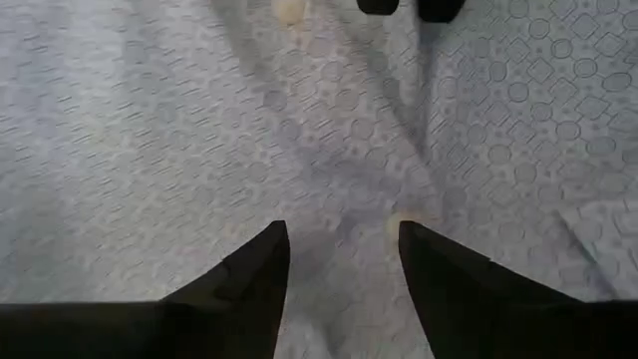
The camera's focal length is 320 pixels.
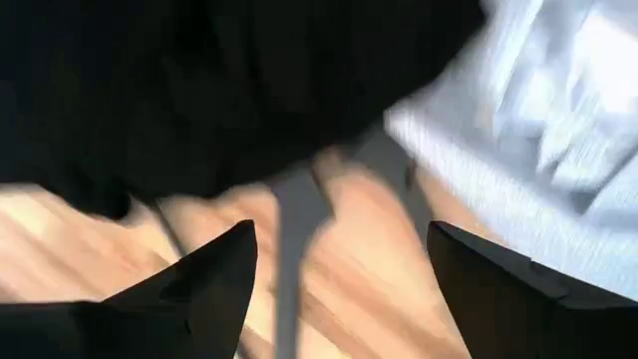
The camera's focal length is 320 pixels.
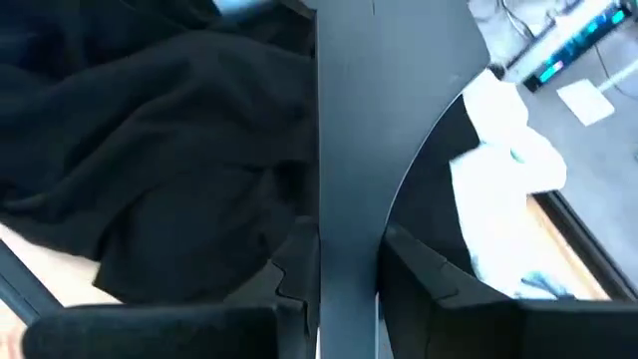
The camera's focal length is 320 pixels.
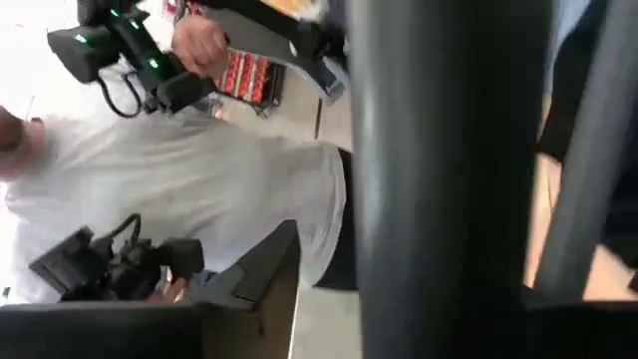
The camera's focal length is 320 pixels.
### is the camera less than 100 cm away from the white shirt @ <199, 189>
yes

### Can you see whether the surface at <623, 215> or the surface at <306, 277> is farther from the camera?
the surface at <306, 277>

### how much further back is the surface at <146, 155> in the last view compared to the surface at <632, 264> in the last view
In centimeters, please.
27.9 cm

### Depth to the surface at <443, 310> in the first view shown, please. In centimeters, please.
7.8 cm

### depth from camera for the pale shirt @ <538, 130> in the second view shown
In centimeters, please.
17.9 cm

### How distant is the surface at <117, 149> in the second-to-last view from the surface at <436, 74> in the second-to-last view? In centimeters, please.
21.6 cm

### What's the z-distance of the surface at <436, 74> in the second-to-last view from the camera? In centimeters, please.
8.6 cm

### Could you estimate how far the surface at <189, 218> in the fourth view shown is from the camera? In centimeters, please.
55.0 cm

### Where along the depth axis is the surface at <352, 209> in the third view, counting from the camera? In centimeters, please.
8.8 cm

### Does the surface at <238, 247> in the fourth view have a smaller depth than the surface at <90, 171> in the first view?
no

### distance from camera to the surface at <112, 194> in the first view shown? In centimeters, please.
14.3 cm

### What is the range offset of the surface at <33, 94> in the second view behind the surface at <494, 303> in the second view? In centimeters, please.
13.3 cm

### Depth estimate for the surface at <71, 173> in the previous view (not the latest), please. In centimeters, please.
21.9 cm

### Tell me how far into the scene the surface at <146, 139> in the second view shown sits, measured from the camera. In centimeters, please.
22.4 cm

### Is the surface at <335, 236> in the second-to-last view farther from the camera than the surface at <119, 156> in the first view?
no

